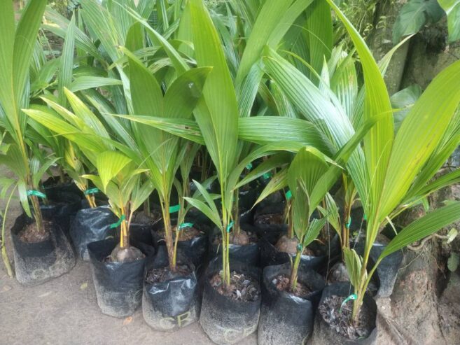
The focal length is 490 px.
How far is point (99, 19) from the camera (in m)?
1.76
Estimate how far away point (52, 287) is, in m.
2.01
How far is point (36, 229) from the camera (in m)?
2.01
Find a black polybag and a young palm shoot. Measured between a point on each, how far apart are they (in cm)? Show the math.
Black polybag: at (170, 297), depth ≈ 172.7 cm
Young palm shoot: at (304, 202), depth ≈ 150.2 cm
Offset across the image ≈ 55.4 cm
Depth offset = 172.7 − 150.2 = 22.5 cm
Straight-line distance = √(offset across the image² + depth offset²) = √(55.4² + 22.5²) = 59.8 cm
